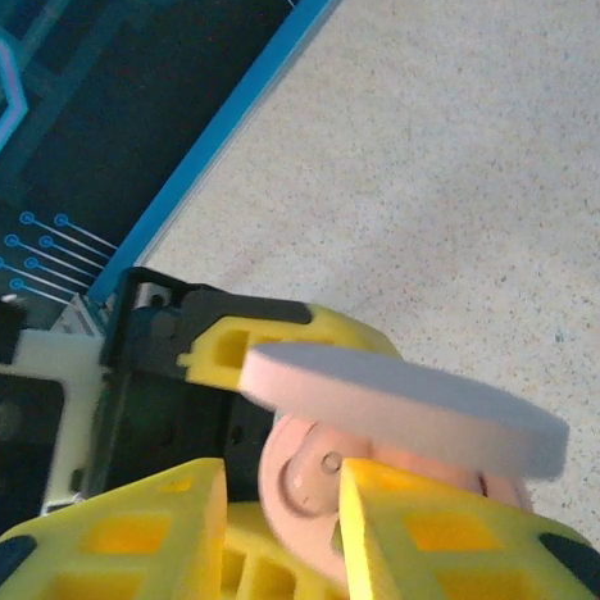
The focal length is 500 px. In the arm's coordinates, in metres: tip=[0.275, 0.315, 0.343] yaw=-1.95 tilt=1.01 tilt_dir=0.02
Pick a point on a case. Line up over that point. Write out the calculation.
Case: at (305, 478)
Spot straight below the gripper: (330, 490)
Error right in the image: about -0.006 m
Error up in the image: about 0.002 m
Image right, in the arm's axes = (cos(yaw), sin(yaw)) = (cos(-1.95), sin(-1.95)) = (-0.370, -0.929)
Image up, in the arm's axes = (-sin(yaw), cos(yaw)) = (0.929, -0.370)
Move = error right * image right + error up * image up = -0.006 * (-0.370, -0.929) + 0.002 * (0.929, -0.370) = (0.004, 0.005) m
Goal = tip + move = (0.275, 0.315) + (0.004, 0.005) = (0.279, 0.320) m
Distance to move = sqrt(0.004^2 + 0.005^2) = 0.006 m
Lined up to begin with (within 0.02 m)? 0.006 < 0.02, so yes
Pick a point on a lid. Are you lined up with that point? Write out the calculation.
Lid: at (401, 408)
Spot straight below the gripper: (330, 490)
Error right in the image: about 0.025 m
Error up in the image: about 0.010 m
Image right, in the arm's axes = (cos(yaw), sin(yaw)) = (cos(-1.95), sin(-1.95)) = (-0.370, -0.929)
Image up, in the arm's axes = (-sin(yaw), cos(yaw)) = (0.929, -0.370)
Move = error right * image right + error up * image up = 0.025 * (-0.370, -0.929) + 0.010 * (0.929, -0.370) = (0.000, -0.027) m
Goal = tip + move = (0.275, 0.315) + (0.000, -0.027) = (0.275, 0.288) m
Distance to move = sqrt(0.000^2 + (-0.027)^2) = 0.027 m
Lined up (within 0.02 m)? 0.027 >= 0.02, so no
